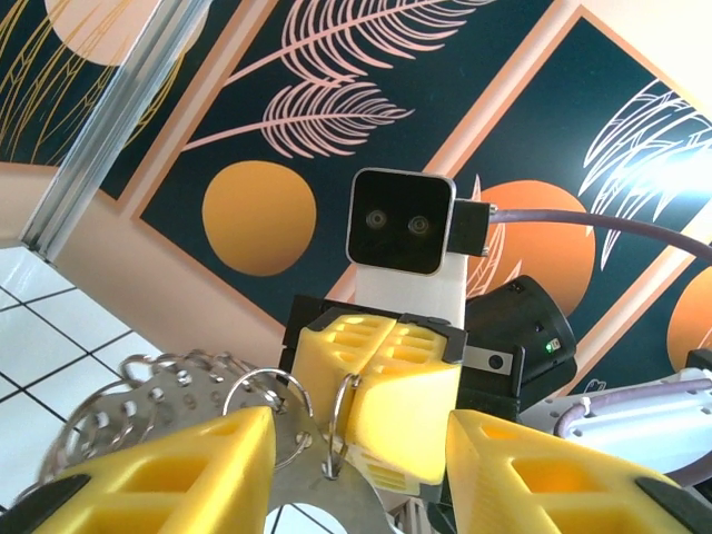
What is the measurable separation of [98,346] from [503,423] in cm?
59.3

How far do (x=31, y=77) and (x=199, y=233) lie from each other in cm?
27.9

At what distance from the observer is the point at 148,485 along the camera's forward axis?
69 mm

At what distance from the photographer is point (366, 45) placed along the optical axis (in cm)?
61.8

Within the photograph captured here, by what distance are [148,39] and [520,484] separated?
72.2 cm

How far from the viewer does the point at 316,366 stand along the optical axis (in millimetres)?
123

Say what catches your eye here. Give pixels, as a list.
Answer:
- keyring (136, 367)

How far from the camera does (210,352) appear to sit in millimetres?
719

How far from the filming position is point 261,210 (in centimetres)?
67.3

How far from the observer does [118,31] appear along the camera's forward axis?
566mm

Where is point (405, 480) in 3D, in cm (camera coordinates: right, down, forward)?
(1.4, 5.8, 12.0)

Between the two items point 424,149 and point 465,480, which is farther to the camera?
point 424,149

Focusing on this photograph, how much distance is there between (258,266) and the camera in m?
0.689

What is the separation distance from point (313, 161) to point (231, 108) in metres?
0.143

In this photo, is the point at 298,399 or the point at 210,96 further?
the point at 210,96

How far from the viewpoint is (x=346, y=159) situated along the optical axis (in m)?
0.649

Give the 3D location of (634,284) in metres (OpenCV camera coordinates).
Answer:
(0.419, 0.022, 0.651)

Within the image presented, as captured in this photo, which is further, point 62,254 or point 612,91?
point 62,254
